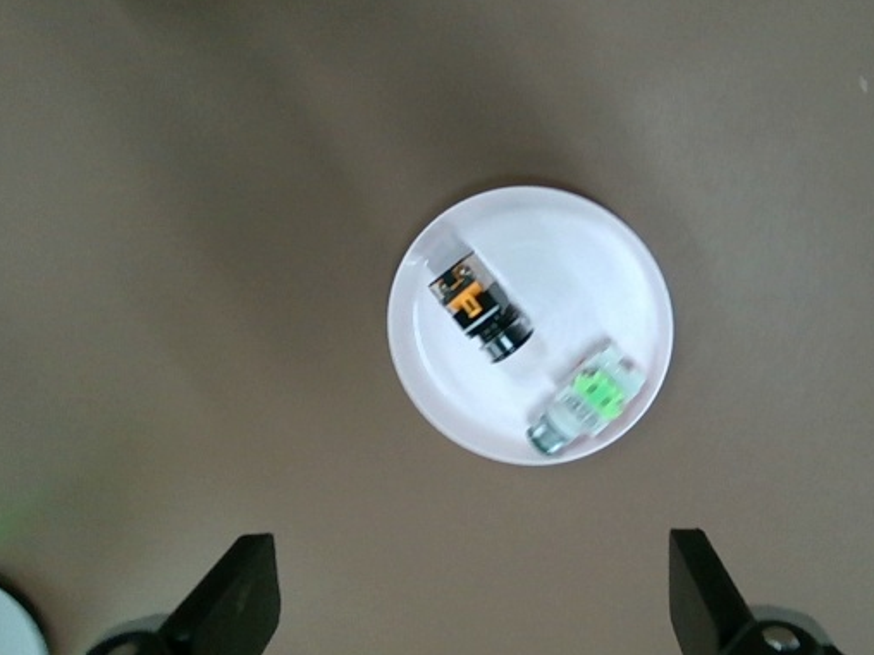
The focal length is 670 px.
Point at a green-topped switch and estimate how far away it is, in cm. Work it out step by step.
Position in the image: (587, 396)
Endpoints: (544, 451), (627, 359)
Size in the image = sqrt((627 - 544)^2 + (451 - 359)^2) = 124 px
Real size: about 8.1 cm
Distance = focal length * real size / size in the image = 670 * 8.1 / 124 = 43.8 cm
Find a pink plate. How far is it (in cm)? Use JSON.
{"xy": [627, 274], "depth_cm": 41.9}
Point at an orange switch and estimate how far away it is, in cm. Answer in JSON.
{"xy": [473, 310], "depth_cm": 40.9}
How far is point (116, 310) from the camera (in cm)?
48.9
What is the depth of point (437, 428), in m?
0.471
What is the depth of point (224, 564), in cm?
13.2
